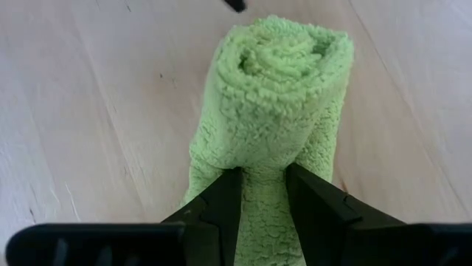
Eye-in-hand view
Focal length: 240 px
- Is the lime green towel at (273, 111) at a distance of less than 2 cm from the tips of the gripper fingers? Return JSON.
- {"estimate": false}
